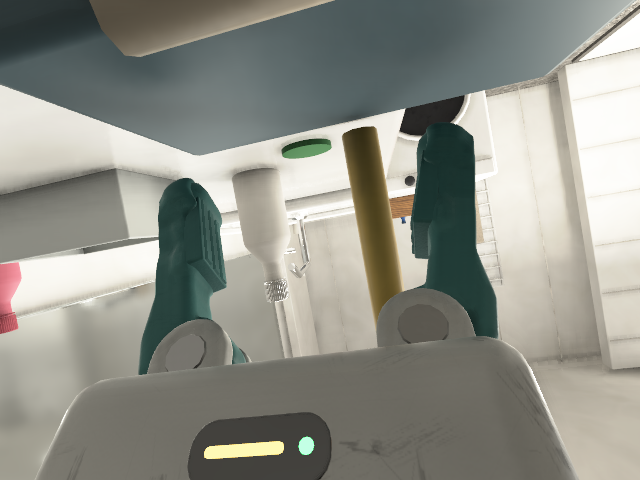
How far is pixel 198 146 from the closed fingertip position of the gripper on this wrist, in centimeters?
5.8

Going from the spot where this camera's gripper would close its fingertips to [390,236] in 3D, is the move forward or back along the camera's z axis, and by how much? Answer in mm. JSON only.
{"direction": "forward", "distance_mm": 27}

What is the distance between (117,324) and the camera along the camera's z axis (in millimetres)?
1084

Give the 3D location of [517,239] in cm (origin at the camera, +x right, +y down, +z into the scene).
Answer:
(189.7, -0.5, 325.2)

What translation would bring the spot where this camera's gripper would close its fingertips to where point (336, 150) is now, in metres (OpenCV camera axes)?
(0.024, -0.090, 0.303)

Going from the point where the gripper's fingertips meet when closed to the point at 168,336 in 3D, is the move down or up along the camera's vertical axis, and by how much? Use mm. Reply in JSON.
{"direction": "down", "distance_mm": 45}

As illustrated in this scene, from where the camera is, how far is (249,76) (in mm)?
92

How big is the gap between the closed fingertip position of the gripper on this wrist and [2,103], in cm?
18.0

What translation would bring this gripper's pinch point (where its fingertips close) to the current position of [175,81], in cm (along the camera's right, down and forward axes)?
(-3.4, -1.9, -3.3)

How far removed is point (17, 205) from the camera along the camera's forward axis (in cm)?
34.8

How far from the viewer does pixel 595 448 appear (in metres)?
2.091

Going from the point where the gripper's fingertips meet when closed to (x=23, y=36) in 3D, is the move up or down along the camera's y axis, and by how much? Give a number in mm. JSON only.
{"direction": "up", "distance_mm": 16}

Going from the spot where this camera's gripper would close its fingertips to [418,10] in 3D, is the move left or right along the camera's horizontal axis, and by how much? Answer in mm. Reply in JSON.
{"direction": "right", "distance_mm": 25}

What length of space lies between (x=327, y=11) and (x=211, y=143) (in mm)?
89

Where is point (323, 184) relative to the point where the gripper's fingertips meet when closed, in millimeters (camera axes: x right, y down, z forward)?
(11, -96, 601)

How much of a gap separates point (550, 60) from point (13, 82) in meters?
0.159

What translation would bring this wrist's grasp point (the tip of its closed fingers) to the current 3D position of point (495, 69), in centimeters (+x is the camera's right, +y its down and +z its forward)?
(6.5, -3.7, -0.2)

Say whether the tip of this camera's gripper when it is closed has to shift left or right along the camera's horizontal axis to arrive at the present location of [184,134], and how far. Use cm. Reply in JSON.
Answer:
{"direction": "left", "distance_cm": 4.8}

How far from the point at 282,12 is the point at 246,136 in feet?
0.311

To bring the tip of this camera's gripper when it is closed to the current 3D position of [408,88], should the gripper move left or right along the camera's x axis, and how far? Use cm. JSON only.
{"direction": "right", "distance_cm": 3.5}
